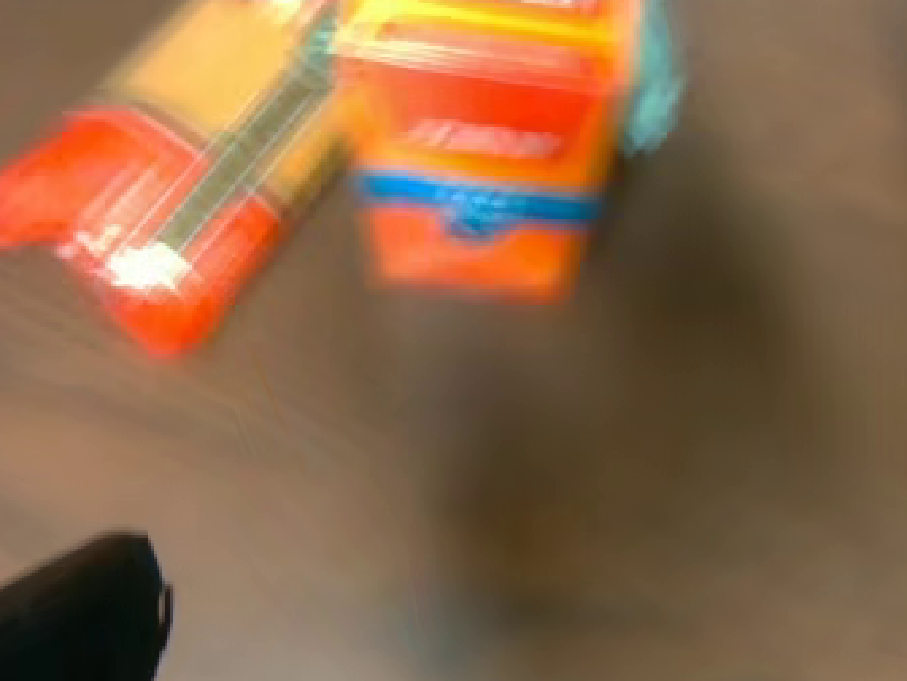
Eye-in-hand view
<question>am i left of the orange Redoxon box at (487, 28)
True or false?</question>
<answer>False</answer>
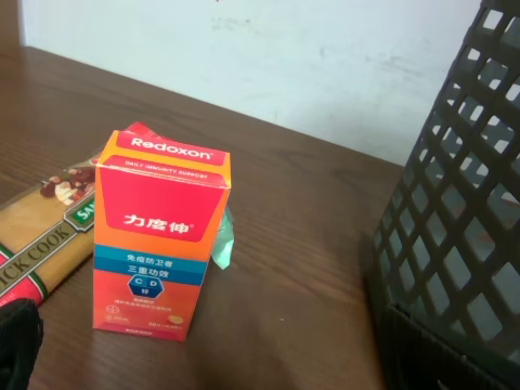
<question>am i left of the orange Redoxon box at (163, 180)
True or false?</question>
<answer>False</answer>
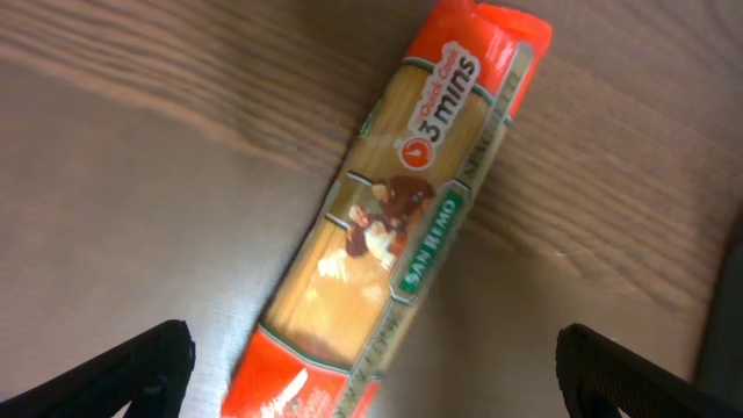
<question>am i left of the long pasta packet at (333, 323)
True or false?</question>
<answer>False</answer>
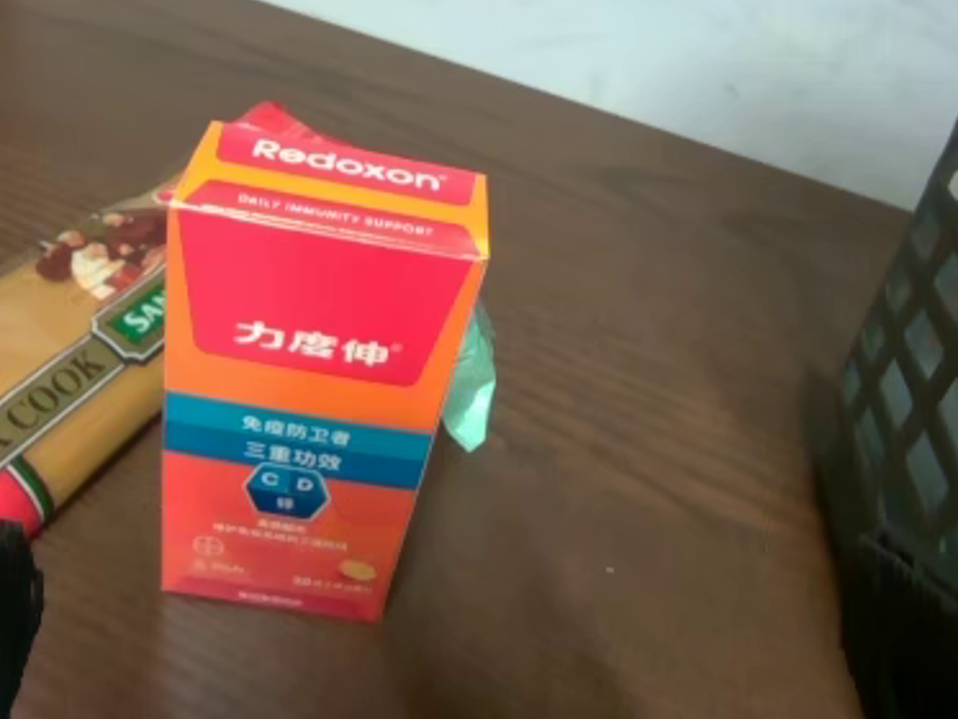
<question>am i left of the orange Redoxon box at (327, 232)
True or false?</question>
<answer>False</answer>
